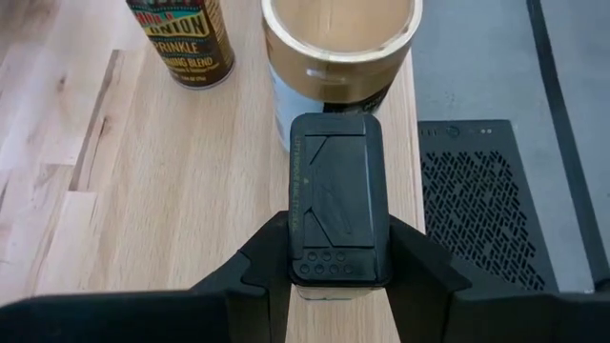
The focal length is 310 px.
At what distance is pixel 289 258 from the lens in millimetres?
86

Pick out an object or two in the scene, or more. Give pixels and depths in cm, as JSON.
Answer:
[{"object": "black perforated box", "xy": [486, 219], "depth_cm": 52.9}, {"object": "tan-lidded jar", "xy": [340, 48], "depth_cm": 10.3}, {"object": "dark square tin", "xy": [335, 191], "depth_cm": 9.4}]

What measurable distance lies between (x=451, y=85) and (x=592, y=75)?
62.9 cm

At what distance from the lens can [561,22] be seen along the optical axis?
4.702 feet

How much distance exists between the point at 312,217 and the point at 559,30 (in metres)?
1.895

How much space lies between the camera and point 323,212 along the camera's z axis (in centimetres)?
9.1

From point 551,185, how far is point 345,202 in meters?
1.416

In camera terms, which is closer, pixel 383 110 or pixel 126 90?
pixel 383 110

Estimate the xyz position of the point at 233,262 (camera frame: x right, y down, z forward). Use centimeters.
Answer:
(-1.6, 2.0, 6.8)

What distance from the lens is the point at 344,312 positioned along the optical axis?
0.582 feet

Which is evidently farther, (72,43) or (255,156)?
(72,43)

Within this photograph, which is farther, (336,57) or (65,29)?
(65,29)

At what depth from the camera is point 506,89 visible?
1306 mm

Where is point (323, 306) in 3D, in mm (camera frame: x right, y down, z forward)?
(10, 77, 178)

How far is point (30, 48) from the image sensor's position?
40.5 centimetres

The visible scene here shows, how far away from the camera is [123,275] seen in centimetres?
18.0

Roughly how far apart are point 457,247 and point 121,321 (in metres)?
0.564

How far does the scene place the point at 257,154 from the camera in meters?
0.208
